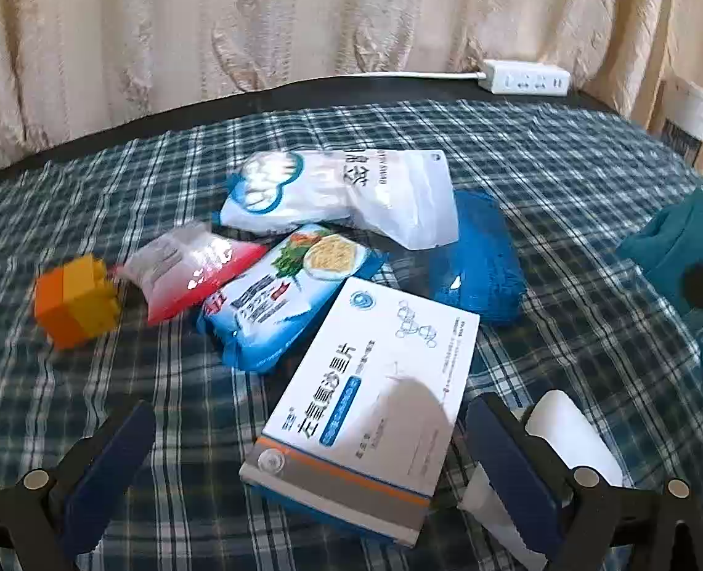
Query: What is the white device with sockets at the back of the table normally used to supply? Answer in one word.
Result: Electricity
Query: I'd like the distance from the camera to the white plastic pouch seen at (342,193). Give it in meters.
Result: 0.197 m
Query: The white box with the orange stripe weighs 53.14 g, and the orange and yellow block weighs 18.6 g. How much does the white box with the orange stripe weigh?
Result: The white box with the orange stripe weighs 53.14 g.
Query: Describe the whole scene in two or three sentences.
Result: A table with a dark edge is covered in a dark green and white plaid cloth, with pale patterned curtains behind it. Various packets, a box, a colourful block and some cloth are spread over it, and a white power strip sits at the back. Two dark gripper fingers reach in from the bottom of the view.
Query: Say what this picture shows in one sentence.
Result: Several packets, a white box and a few other small items lie on a plaid cloth between the two fingers of a gripper.
